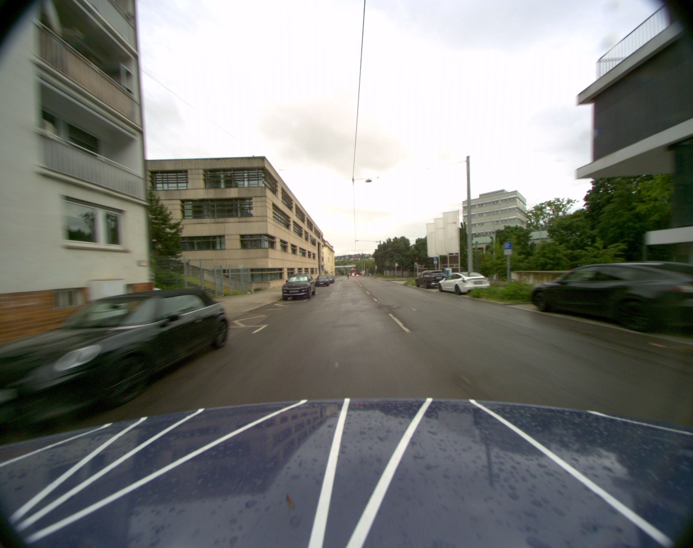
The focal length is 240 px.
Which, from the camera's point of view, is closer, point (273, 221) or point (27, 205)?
point (27, 205)

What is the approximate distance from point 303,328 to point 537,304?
8.26 m

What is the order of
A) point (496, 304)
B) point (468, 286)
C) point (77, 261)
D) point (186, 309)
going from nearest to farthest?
point (186, 309) → point (77, 261) → point (496, 304) → point (468, 286)

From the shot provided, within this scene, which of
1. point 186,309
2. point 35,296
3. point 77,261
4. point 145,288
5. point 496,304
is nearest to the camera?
point 186,309

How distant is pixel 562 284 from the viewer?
24.7 feet

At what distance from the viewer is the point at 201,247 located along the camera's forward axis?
30802 millimetres

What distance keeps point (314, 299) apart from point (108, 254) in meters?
11.3

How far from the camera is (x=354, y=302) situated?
46.9 ft

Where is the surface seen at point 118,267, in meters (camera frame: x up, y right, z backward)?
(0.32, -7.75, -8.21)

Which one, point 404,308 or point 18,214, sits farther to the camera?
point 404,308

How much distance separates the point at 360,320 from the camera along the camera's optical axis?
8606 millimetres

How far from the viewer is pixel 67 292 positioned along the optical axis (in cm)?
669

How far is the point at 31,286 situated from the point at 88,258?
5.08 feet

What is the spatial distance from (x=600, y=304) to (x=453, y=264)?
62.7 m

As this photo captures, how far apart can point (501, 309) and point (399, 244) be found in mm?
64654

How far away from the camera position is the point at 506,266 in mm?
32458

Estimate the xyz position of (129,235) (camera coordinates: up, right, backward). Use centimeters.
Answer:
(145, -774, -862)

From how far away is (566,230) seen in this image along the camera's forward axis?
4400 cm

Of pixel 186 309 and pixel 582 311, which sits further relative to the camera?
pixel 582 311

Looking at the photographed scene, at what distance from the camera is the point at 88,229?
9.10 meters

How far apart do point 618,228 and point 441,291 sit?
41.5 m

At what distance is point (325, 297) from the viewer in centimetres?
1782

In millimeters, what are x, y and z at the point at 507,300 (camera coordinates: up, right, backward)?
(-1104, 7265, -11094)
